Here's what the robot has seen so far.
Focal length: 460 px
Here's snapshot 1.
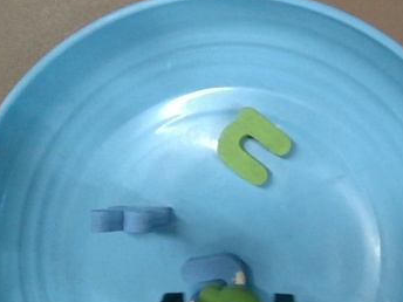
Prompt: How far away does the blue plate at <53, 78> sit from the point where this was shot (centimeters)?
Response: Measured from the camera, the blue plate at <53, 78> is 17.2 cm away.

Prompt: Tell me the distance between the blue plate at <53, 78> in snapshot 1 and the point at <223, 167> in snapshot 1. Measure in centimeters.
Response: The Euclidean distance from the blue plate at <53, 78> in snapshot 1 to the point at <223, 167> in snapshot 1 measures 7.0 cm.

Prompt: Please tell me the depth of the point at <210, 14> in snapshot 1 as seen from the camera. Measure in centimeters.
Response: The camera sees the point at <210, 14> in snapshot 1 at a depth of 16.4 cm.

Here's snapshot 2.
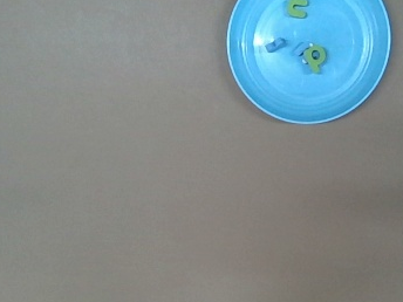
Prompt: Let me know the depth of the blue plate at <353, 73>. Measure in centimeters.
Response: In camera coordinates, the blue plate at <353, 73> has a depth of 55.8 cm.

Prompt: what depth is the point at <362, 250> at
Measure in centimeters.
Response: In this image, the depth of the point at <362, 250> is roughly 60.4 cm.

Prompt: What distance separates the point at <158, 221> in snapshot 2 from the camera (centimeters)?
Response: The point at <158, 221> in snapshot 2 is at a depth of 65.0 cm.

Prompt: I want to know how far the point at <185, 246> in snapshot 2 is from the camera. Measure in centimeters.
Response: Along the camera's viewing axis, the point at <185, 246> in snapshot 2 is 64.9 cm out.

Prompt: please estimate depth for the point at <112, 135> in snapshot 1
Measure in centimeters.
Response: From where the picture was taken, the point at <112, 135> in snapshot 1 is about 18.1 cm away.

